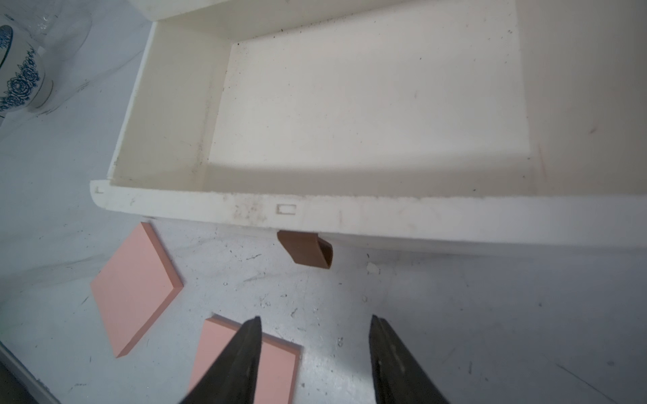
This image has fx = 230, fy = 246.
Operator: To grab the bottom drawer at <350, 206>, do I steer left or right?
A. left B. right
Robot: B. right
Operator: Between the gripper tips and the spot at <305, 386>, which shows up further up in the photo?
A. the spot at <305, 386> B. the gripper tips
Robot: B. the gripper tips
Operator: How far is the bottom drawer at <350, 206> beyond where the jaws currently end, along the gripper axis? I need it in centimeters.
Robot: 1.8 cm
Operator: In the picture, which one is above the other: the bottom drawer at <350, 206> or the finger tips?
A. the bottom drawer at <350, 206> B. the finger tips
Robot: A. the bottom drawer at <350, 206>
